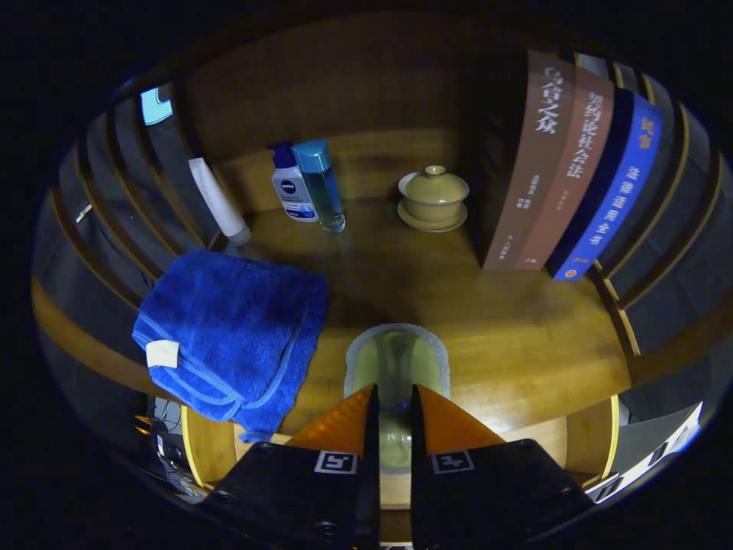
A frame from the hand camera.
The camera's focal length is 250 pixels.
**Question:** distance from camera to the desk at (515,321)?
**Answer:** 0.205 m

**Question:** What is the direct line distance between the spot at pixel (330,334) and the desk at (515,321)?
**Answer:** 0.179 m

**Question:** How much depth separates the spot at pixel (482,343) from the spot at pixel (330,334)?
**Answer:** 0.030 m

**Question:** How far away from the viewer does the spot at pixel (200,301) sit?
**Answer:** 0.192 m

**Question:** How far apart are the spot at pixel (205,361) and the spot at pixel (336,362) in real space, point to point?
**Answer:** 0.117 m

